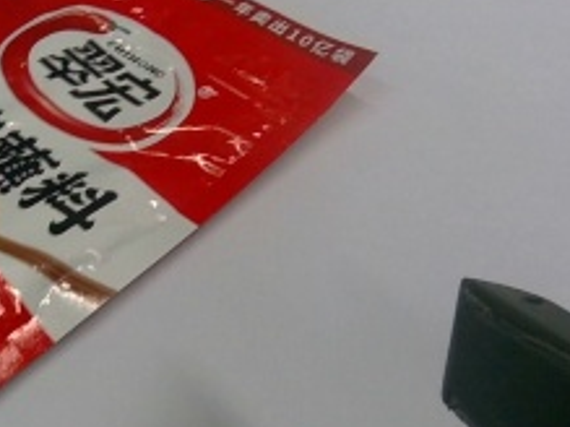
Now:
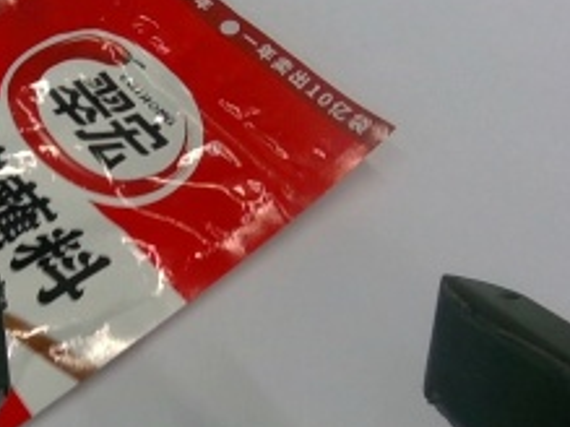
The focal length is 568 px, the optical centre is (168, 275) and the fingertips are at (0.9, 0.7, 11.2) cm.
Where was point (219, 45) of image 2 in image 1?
[199, 7]
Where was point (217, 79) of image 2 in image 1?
[200, 35]
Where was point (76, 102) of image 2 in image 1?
[67, 67]
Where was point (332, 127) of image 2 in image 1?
[316, 62]
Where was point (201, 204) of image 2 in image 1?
[199, 142]
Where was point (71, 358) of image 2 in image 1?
[89, 282]
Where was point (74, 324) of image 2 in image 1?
[87, 251]
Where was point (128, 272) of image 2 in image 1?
[136, 203]
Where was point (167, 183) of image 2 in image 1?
[164, 127]
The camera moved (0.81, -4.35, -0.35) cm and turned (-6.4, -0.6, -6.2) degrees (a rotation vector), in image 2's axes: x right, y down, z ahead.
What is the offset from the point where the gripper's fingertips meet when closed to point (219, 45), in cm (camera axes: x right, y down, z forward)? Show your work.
In image 1: (199, 7)
Lens distortion: small
Corrected for the turn = (199, 7) rotated by (6.4, 0.6, 6.2) degrees = (241, -70)
Parallax in y = -70 − 45 = -115 px
Pixels from centre = -70 − 275 = -345 px
Depth = (focal length × move down − pixels from centre × move ahead) / parallax = (568 × (-4.35) − (-345) × (-0.35)) / (-115) = (-2470.8 − 120.75) / (-115) = -2591.55 / (-115) = 22.5 cm
Right of the camera = (x − centre x) × depth / focal length = (219 − 168) × 22.5 / 568 = 2.0 cm
Down from the camera = (y − centre y) × depth / focal length = (45 − 275) × 22.5 / 568 = -9.1 cm
From the fingertips = (right, down, depth) − fingertips = (2.0, -9.1, 22.5) − (0.9, 0.7, 11.2) = (1.1, -9.8, 11.3) cm
Is that point where the fingertips would close? no
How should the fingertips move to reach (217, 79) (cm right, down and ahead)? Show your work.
In image 1: (200, 35)
Lens distortion: small
Corrected for the turn = (200, 35) rotated by (6.4, 0.6, 6.2) degrees = (239, -38)
Parallax in y = -38 − 79 = -117 px
Pixels from centre = -38 − 275 = -313 px
Depth = (focal length × move down − pixels from centre × move ahead) / parallax = (568 × (-4.35) − (-313) × (-0.35)) / (-117) = (-2470.8 − 109.55) / (-117) = -2580.35 / (-117) = 22.1 cm
Right of the camera = (x − centre x) × depth / focal length = (217 − 168) × 22.1 / 568 = 1.9 cm
Down from the camera = (y − centre y) × depth / focal length = (79 − 275) × 22.1 / 568 = -7.6 cm
From the fingertips = (right, down, depth) − fingertips = (1.9, -7.6, 22.1) − (0.9, 0.7, 11.2) = (1.0, -8.3, 10.9) cm
Is that point where the fingertips would close? no
